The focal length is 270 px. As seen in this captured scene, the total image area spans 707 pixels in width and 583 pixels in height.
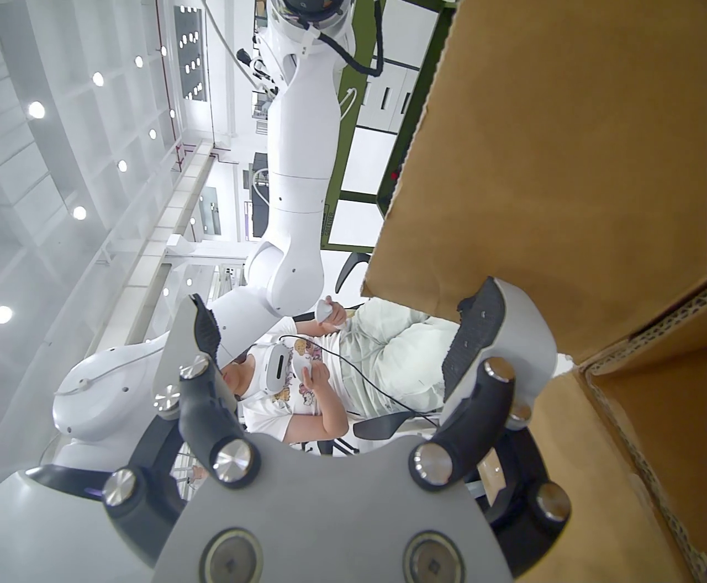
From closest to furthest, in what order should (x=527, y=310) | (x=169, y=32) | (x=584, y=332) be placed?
(x=527, y=310), (x=584, y=332), (x=169, y=32)

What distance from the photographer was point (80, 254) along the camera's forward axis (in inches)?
155.51

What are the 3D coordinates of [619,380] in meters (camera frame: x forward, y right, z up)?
(0.117, 0.137, -0.049)

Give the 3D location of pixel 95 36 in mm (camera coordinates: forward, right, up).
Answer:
(3458, -3711, 3699)

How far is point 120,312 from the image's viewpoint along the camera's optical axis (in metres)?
3.990

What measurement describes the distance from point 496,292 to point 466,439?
5.1cm

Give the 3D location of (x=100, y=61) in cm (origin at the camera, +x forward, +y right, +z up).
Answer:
(366.5, -376.5, 343.1)

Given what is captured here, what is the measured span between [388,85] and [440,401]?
157.8 centimetres

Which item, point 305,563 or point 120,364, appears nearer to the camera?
point 305,563

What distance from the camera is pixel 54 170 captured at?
3348 mm

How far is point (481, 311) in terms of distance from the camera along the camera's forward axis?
0.092 meters

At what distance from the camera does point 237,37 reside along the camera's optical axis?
429.8 centimetres

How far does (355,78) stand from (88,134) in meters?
5.421

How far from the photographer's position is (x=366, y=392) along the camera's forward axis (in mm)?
757

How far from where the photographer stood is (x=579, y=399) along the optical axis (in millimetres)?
120

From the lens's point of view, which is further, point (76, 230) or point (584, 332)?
point (76, 230)

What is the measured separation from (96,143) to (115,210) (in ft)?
3.645

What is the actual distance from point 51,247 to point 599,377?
5.410 meters

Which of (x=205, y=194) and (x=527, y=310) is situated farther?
(x=205, y=194)

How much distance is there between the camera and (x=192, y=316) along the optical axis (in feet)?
0.330

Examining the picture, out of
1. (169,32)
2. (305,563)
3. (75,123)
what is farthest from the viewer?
(169,32)

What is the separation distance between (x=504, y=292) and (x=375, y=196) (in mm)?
1069

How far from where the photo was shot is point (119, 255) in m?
4.548
